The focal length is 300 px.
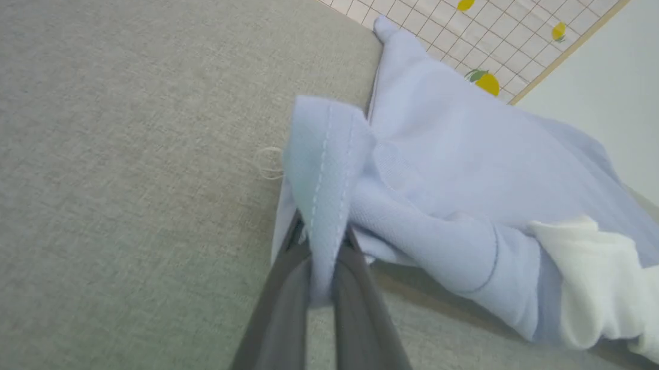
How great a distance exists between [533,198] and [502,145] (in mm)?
57

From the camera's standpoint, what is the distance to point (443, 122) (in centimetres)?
25.3

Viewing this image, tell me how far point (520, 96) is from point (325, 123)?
996 mm

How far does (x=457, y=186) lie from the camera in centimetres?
21.7

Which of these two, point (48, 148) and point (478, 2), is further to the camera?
point (478, 2)

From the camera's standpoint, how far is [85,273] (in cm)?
10.6

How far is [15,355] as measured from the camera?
8.7 centimetres

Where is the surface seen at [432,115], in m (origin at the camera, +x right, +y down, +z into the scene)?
(0.087, -0.059, 0.254)

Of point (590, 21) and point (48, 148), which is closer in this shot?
point (48, 148)

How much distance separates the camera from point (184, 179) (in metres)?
0.141

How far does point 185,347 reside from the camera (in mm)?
109

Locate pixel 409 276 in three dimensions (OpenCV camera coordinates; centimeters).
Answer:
(4.4, 5.1, 16.5)

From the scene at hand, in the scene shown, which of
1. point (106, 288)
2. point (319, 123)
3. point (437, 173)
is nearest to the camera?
point (319, 123)

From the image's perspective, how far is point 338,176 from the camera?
0.270ft

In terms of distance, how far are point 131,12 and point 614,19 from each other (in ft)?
4.028

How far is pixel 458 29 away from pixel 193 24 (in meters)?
0.781

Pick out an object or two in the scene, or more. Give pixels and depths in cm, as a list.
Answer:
- collar (592, 279): 16.6 cm
- stitched sleeve hem (325, 160): 8.3 cm
- worktop (77, 190): 11.8 cm

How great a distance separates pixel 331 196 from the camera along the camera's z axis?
81 millimetres
